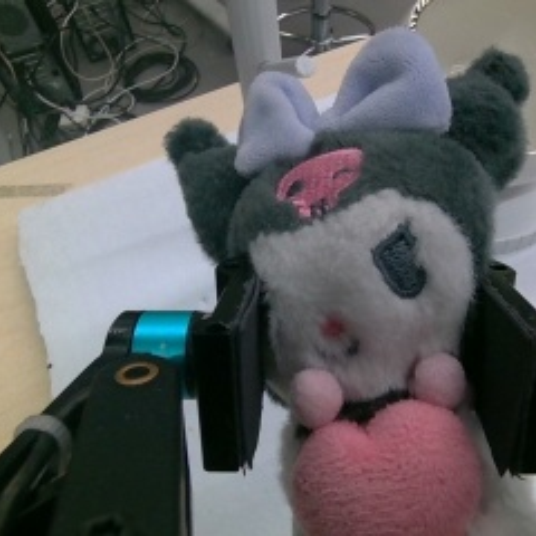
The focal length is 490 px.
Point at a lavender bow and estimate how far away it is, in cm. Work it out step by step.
Position in the image: (394, 97)
Opposite edges: (245, 119), (441, 74)
Size in the image = √((441 − 245)² + (119 − 74)²) = 201 px
Physical size ≈ 3.7 cm
Depth = focal length × physical size ÷ size in the image = 490 × 3.7 ÷ 201 = 9.0 cm
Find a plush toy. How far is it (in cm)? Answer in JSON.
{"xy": [347, 195], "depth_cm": 8.1}
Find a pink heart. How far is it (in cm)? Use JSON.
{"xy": [387, 474], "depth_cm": 7.1}
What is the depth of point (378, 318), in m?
0.081
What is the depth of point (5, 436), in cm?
27.8
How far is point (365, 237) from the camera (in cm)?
7.8
